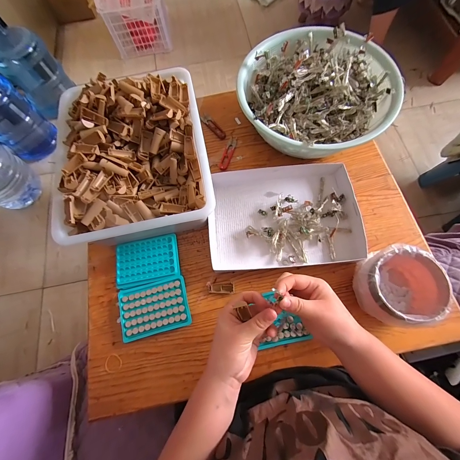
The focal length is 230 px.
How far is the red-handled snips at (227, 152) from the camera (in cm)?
56.9
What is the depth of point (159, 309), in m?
0.444
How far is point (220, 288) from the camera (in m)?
0.457
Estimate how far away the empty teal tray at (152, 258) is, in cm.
48.6
